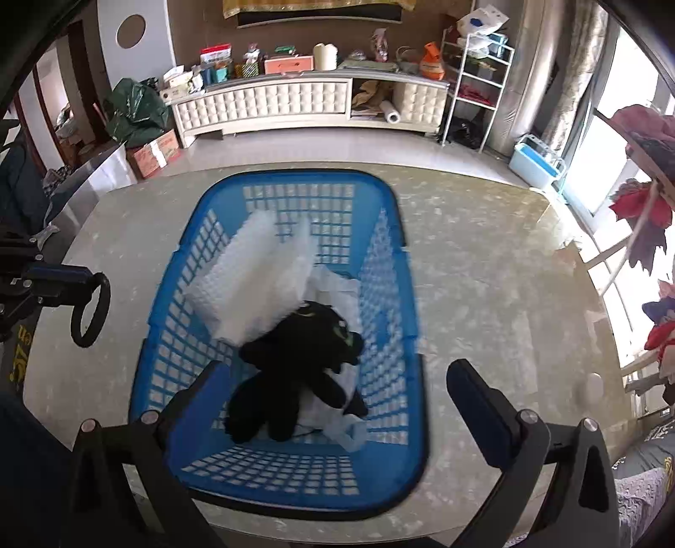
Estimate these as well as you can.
What's the spatial distance between the tabletop at (498, 304) and the spot at pixel (355, 138)? A rough figure will do. Answer in a sentence.
The distance of the tabletop at (498, 304) from the spot at pixel (355, 138) is about 136 centimeters.
Determine the additional camera distance of the tabletop at (498, 304) over the black plush toy at (295, 371). A rough figure will do. Answer in a sentence.
Subtracting the depth of the black plush toy at (295, 371) from that of the tabletop at (498, 304) gives 11 centimeters.
At what distance from the camera does the spot at pixel (355, 138) appear? A rough figure will do. Answer in a sentence.
The spot at pixel (355, 138) lies at roughly 132 centimeters from the camera.
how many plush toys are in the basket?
there's one plush toy in the basket.
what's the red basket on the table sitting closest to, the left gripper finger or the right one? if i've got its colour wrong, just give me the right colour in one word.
blue
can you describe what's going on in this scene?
a gripper is held over a table with a plastic basket on it, holding a dark stuffed toy and some crinkly white wrapping. behind the table is a long, low pale cabinet cluttered with household items, next to a white metal rack. daylight comes in through a glass door on the right, where some clothes are hanging.
Relative to the camera, is the spot at pixel (209, 165) farther off than the spot at pixel (469, 455)? Reply YES or NO.
YES
